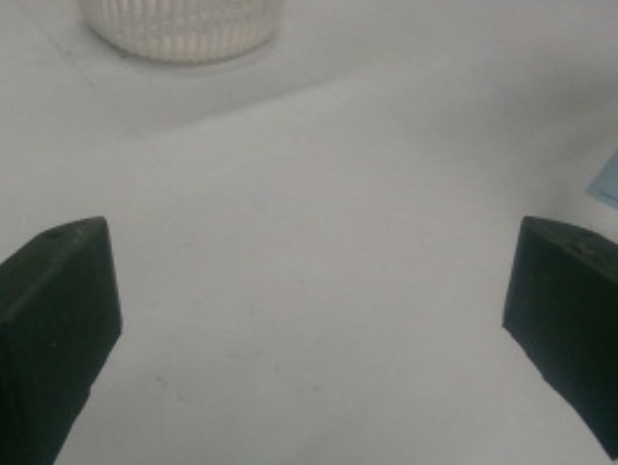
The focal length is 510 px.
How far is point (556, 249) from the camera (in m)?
0.084
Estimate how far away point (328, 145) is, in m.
0.279
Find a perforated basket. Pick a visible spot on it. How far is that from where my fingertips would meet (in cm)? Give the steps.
Where the fingertips would meet: at (310, 257), depth ≈ 10.8 cm
Perforated basket: at (166, 29), depth ≈ 27.7 cm
Forward = object depth - fingertip depth = 27.7 - 10.8 = 16.9 cm
Right of the fingertips ≈ -7.2 cm
Down from the fingertips ≈ -13.4 cm
Distance = sqrt(forward^2 + right^2 + down^2) = sqrt(16.9^2 + (-7.2)^2 + (-13.4)^2) = 22.7 cm
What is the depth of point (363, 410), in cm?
18.8
